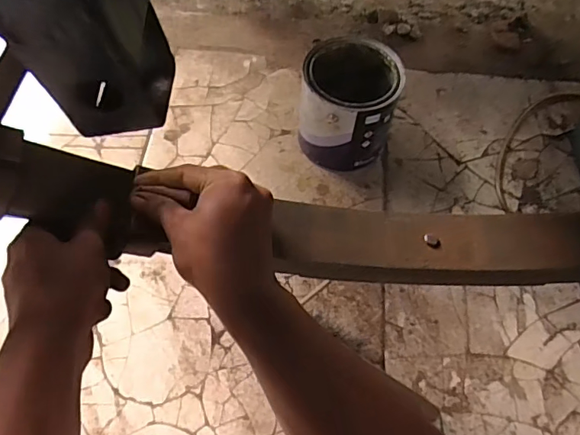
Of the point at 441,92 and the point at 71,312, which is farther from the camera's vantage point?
the point at 441,92

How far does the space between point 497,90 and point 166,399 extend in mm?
751

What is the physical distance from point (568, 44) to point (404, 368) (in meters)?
0.69

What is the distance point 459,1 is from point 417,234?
0.73 m

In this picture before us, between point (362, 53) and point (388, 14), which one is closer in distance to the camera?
point (362, 53)

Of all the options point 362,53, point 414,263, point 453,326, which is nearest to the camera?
point 414,263

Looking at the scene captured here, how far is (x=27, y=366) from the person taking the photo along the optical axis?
26.4 centimetres

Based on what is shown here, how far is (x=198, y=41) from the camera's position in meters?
0.96

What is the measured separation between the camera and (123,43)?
0.776 ft

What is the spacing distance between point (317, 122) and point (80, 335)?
50.5cm

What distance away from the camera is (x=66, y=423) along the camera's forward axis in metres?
0.27

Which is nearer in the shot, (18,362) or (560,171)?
(18,362)

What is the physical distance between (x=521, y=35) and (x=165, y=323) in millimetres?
835

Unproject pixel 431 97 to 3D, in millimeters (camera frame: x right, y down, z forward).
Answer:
(254, -216, 882)

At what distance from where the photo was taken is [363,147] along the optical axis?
0.75 meters

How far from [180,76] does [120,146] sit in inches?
6.87

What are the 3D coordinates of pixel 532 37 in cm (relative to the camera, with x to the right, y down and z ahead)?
(46.2, -34.4, 93.6)

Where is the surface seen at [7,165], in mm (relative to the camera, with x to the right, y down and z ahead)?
(-209, -38, 363)

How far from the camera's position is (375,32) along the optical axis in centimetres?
97.6

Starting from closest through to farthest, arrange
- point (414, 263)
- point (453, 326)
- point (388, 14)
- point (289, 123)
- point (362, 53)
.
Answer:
1. point (414, 263)
2. point (453, 326)
3. point (362, 53)
4. point (289, 123)
5. point (388, 14)

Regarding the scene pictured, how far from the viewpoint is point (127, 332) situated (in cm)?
67.6

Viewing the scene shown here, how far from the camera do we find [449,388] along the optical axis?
0.65m

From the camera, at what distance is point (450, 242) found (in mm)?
479
